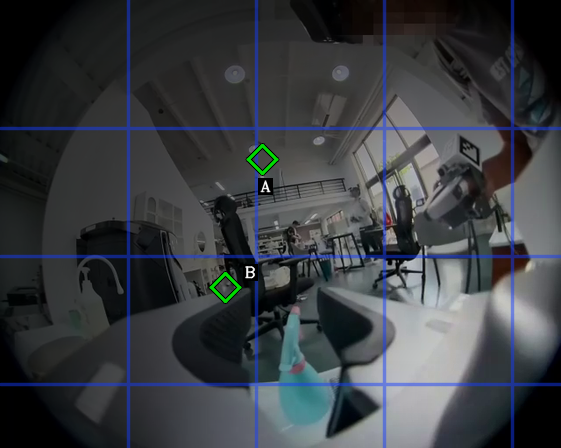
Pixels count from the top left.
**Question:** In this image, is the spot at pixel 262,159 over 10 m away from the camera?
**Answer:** No.

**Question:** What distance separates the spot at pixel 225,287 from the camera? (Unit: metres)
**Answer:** ~2.97 m.

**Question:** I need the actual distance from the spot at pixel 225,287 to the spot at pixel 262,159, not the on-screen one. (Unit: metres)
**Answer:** ~6.55 m.

